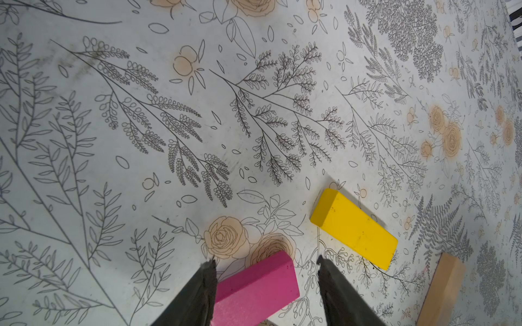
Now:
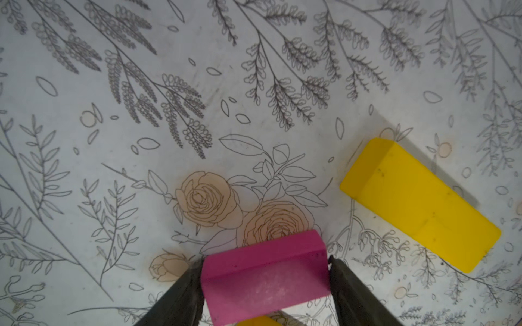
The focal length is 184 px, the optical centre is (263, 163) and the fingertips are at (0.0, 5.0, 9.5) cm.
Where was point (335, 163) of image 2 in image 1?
[306, 205]
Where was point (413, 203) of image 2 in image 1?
[351, 227]
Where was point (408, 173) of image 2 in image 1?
[346, 208]
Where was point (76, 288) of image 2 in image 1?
out of view
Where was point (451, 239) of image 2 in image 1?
[373, 247]
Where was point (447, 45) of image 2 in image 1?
[356, 138]
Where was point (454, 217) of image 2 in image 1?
[373, 233]
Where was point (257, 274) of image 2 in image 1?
[251, 291]
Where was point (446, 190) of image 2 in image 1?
[367, 217]
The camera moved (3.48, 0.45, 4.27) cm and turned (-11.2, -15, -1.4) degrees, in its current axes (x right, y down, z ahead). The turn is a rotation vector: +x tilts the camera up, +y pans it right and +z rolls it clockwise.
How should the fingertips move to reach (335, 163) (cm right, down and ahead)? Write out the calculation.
Match in image 1: (306, 205)
Lens distortion: small
Corrected for the turn = (306, 205) rotated by (11.2, 15, 1.4) degrees = (359, 172)
Disparity in x = 359 − 335 = 24 px
Pixels from centre = 359 − 263 = 96 px
Depth = (focal length × move right − pixels from centre × move ahead) / disparity = (184 × 3.48 − 96 × 4.27) / 24 = (640.32 − 409.92) / 24 = 230.4 / 24 = 9.6 cm
Right of the camera = (x − centre x) × depth / focal length = (335 − 263) × 9.6 / 184 = 3.8 cm
Down from the camera = (y − centre y) × depth / focal length = (163 − 163) × 9.6 / 184 = 0.0 cm
Offset = (right, down, depth) − fingertips = (3.8, 0.0, 9.6) − (0.0, 5.0, 9.5) = (3.8, -5.0, 0.1) cm
Between the fingers? no
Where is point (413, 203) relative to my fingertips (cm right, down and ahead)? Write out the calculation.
Match in image 1: (351, 227)
Lens distortion: small
Corrected for the turn = (351, 227) rotated by (11.2, 15, 1.4) degrees = (412, 199)
Disparity in y = 199 − 203 = -4 px, too small to triangulate
Depth ≈ 8.7 cm
Right of the camera = (x − centre x) × depth / focal length = (413 − 263) × 8.7 / 184 = 7.1 cm
Down from the camera = (y − centre y) × depth / focal length = (203 − 163) × 8.7 / 184 = 1.9 cm
Offset = (right, down, depth) − fingertips = (7.1, 1.9, 8.7) − (0.0, 5.0, 9.5) = (7.1, -3.1, -0.8) cm
Between the fingers? no
